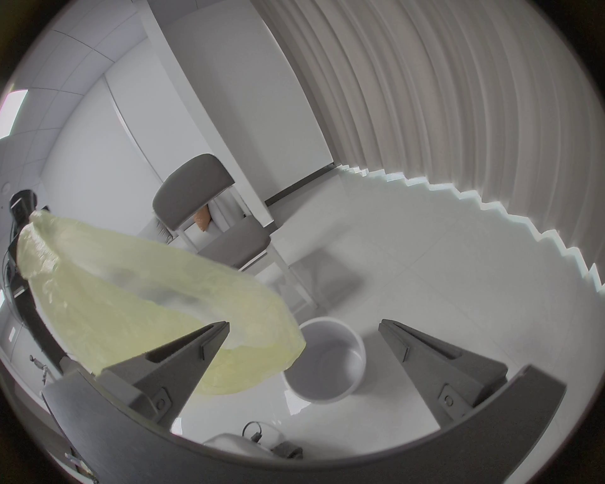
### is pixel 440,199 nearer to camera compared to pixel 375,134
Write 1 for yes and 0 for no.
1

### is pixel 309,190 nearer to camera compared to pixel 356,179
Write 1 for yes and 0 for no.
0

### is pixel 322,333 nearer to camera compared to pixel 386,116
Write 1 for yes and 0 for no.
1

